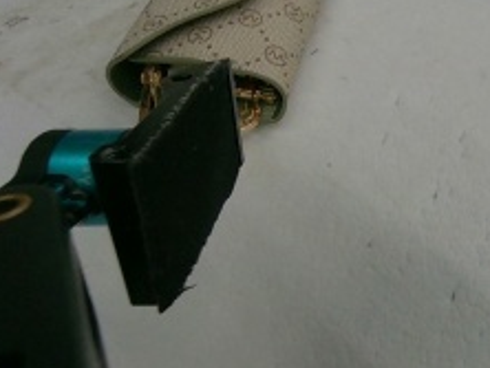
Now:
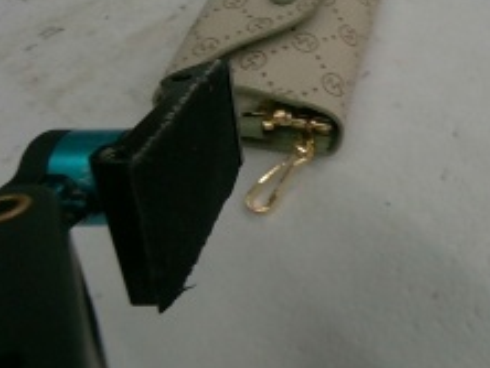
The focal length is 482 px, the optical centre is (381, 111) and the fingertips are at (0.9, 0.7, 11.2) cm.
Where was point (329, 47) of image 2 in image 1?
[274, 22]
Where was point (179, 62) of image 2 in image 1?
[130, 38]
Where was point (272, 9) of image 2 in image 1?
out of view
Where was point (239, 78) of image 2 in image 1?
[187, 51]
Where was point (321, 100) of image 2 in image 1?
[263, 69]
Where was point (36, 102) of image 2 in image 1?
out of view
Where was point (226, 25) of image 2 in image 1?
[175, 4]
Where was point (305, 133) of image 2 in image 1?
[251, 102]
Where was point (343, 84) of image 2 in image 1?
[286, 56]
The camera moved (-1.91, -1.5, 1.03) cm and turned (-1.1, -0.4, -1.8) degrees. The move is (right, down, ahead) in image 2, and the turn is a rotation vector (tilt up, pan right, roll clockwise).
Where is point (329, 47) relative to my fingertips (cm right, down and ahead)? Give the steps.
Same point in image 1: (274, 22)
Lens distortion: small
Without the rotation = (274, 22) rotated by (1.1, 0.4, 1.8) degrees = (280, 9)
Disparity in x = 280 - 329 = -49 px
Pixels from centre = 280 - 381 = -101 px
Depth = (focal length * move right - pixels from centre * move ahead) / disparity = (482 * (-1.91) - (-101) * 1.03) / (-49) = (-920.62 - (-104.03)) / (-49) = -816.59 / (-49) = 16.7 cm
Right of the camera = (x - centre x) * depth / focal length = (329 - 381) * 16.7 / 482 = -1.8 cm
Down from the camera = (y - centre y) * depth / focal length = (47 - 111) * 16.7 / 482 = -2.2 cm
From the fingertips = (right, down, depth) - fingertips = (-1.8, -2.2, 16.7) - (0.9, 0.7, 11.2) = (-2.7, -2.9, 5.5) cm
Would closing now pinch that exact spot? no
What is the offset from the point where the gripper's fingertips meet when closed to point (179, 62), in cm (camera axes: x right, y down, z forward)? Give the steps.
Same point in image 1: (130, 38)
Lens distortion: small
Without the rotation = (130, 38) rotated by (1.1, 0.4, 1.8) degrees = (136, 21)
Disparity in x = 136 - 179 = -43 px
Pixels from centre = 136 - 381 = -245 px
Depth = (focal length * move right - pixels from centre * move ahead) / disparity = (482 * (-1.91) - (-245) * 1.03) / (-43) = (-920.62 - (-252.35)) / (-43) = -668.27 / (-43) = 15.5 cm
Right of the camera = (x - centre x) * depth / focal length = (179 - 381) * 15.5 / 482 = -6.5 cm
Down from the camera = (y - centre y) * depth / focal length = (62 - 111) * 15.5 / 482 = -1.6 cm
From the fingertips = (right, down, depth) - fingertips = (-6.5, -1.6, 15.5) - (0.9, 0.7, 11.2) = (-7.4, -2.3, 4.3) cm
Would closing now pinch that exact spot? no
